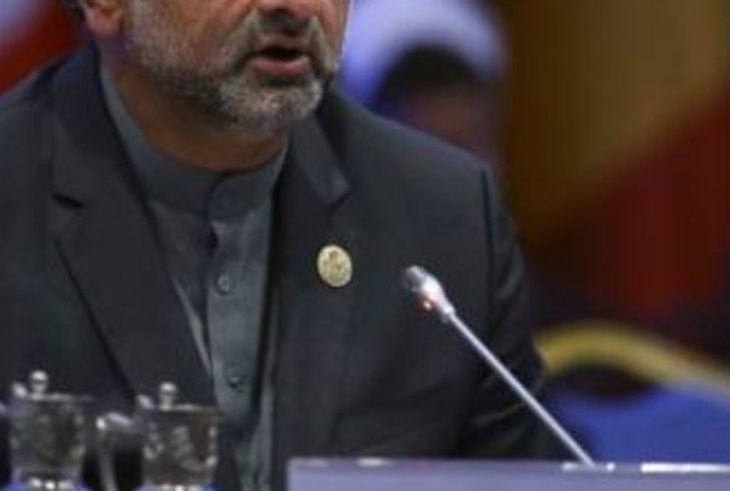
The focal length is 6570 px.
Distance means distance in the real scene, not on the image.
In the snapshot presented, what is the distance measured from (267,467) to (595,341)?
3.18 meters

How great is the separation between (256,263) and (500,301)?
0.99ft

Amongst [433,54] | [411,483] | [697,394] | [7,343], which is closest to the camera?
[411,483]

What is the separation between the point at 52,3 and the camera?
12.5 metres

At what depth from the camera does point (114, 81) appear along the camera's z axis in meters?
7.31

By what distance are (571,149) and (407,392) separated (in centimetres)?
655

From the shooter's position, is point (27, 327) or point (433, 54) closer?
point (27, 327)

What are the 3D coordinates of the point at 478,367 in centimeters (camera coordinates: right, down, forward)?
(12, 13, 717)

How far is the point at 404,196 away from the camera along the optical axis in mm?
7380

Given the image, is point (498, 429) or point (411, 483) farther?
point (498, 429)

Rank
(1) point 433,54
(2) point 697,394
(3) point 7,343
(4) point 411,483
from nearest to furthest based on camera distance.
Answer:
(4) point 411,483 → (3) point 7,343 → (2) point 697,394 → (1) point 433,54

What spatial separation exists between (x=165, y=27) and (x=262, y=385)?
40 centimetres

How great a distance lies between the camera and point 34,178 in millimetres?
7024

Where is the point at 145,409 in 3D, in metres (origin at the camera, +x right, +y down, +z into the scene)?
(-0.19, 0.14, 5.54)

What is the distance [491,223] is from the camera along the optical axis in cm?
747

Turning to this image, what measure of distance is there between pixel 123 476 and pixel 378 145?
1.09 m

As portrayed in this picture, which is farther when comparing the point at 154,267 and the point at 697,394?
the point at 697,394

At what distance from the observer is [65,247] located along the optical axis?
271 inches

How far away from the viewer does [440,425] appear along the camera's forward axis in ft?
23.1

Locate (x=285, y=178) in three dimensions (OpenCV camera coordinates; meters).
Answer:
(-0.09, -0.07, 7.30)

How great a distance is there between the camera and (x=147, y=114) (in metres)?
7.26

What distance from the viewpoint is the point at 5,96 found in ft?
24.0

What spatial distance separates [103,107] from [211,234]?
0.19 m
